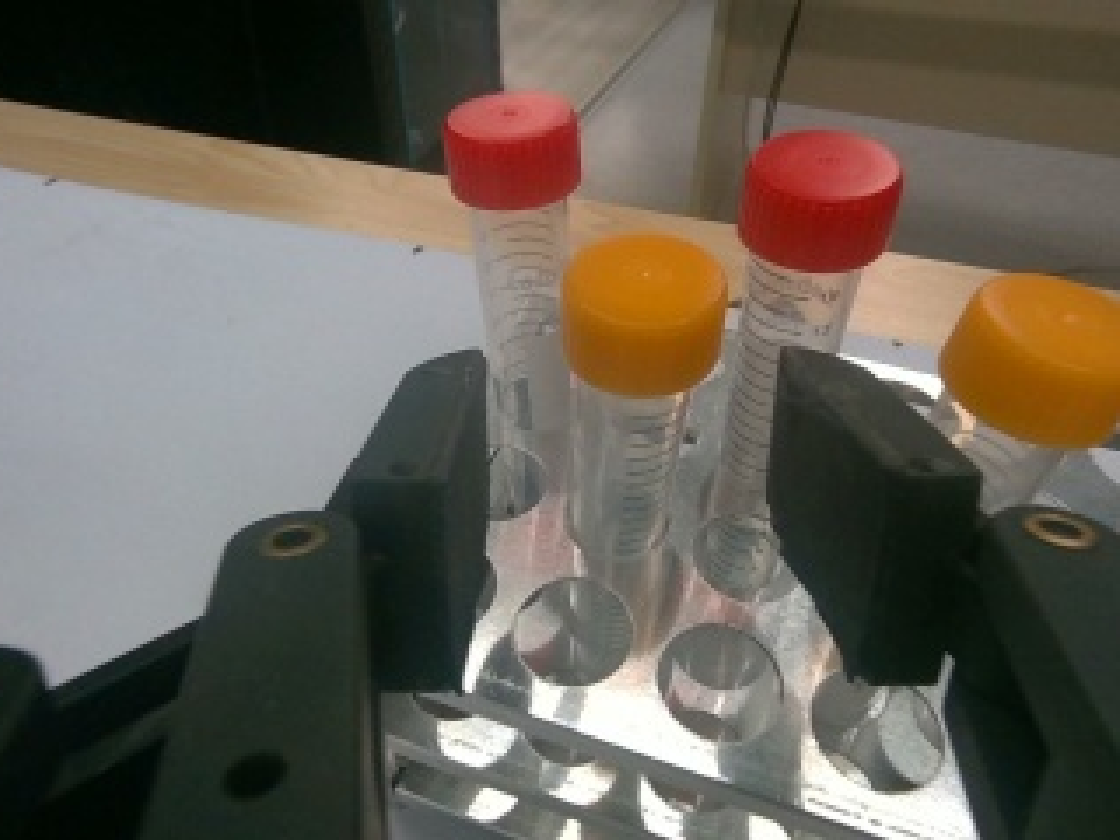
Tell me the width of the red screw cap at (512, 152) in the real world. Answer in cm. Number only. 2.0
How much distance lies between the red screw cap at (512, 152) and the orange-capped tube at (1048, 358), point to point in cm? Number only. 7.4
